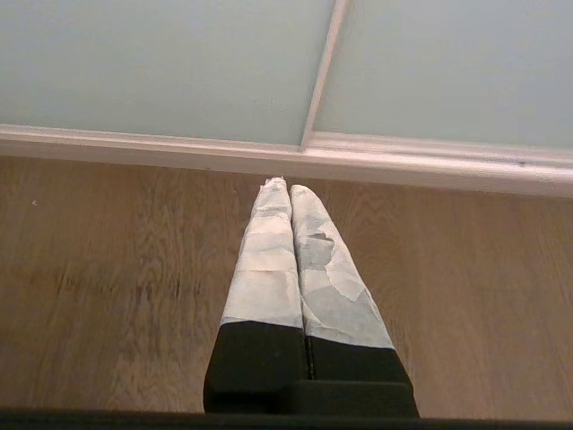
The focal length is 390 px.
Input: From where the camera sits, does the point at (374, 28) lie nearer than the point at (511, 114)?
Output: yes
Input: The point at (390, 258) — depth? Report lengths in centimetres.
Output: About 81.1 centimeters.
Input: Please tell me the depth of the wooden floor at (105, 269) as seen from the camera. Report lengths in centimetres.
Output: It's roughly 70.6 centimeters from the lens.
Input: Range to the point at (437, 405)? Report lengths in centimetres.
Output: Maybe 70.3 centimeters.
